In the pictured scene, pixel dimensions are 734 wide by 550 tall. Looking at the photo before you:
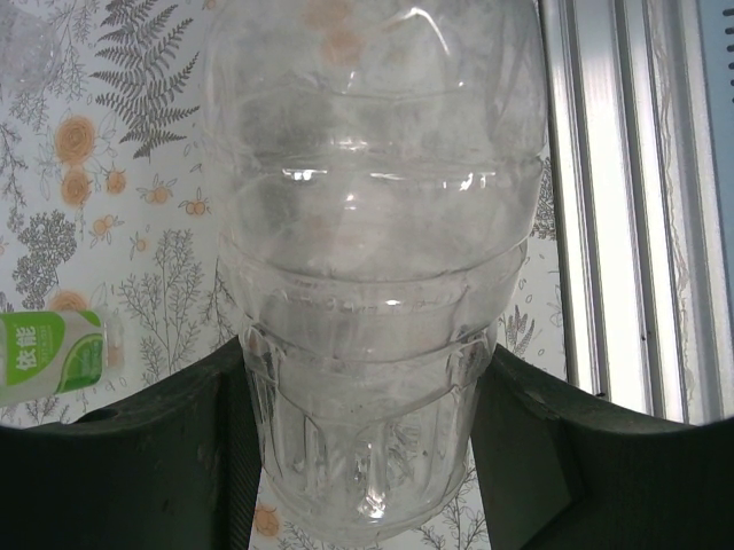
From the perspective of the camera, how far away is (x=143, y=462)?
0.063 meters

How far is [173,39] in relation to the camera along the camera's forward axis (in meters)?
0.358

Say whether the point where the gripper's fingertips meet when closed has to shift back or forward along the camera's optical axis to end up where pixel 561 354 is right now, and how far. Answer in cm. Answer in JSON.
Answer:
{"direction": "forward", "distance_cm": 13.5}

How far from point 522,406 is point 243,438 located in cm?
6.7

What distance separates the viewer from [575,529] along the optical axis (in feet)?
0.225

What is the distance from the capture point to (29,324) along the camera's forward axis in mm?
275

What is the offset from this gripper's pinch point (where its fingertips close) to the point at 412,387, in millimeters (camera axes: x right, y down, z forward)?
(7, 0, -76)

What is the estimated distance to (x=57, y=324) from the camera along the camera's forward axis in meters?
0.294

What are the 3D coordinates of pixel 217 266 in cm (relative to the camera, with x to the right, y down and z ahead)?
(-11.0, -0.7, 33.8)

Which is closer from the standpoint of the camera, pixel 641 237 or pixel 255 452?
pixel 255 452

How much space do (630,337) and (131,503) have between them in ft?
0.959

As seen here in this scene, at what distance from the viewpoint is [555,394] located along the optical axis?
0.086 meters

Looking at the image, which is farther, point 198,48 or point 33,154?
point 33,154

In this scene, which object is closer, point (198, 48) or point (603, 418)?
point (603, 418)

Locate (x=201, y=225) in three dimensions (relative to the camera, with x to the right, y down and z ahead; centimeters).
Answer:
(-12.4, -3.9, 34.3)

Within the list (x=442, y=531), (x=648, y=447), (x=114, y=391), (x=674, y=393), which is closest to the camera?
(x=648, y=447)

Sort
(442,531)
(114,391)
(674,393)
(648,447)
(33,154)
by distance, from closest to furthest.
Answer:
(648,447)
(674,393)
(442,531)
(114,391)
(33,154)

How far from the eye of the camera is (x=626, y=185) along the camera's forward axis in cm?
28.1

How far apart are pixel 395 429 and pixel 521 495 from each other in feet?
0.110

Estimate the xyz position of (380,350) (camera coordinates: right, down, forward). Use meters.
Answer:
(0.003, 0.011, 0.070)

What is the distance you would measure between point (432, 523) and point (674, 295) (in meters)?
0.211

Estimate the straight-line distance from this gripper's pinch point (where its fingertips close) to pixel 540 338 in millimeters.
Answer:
179

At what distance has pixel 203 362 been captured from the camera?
0.107m

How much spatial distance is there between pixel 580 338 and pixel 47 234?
42.0 centimetres

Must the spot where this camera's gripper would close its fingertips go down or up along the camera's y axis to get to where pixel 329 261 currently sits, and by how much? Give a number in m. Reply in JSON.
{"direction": "up", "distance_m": 0.021}

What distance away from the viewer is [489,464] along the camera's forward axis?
111mm

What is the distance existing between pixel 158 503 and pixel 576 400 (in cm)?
7.3
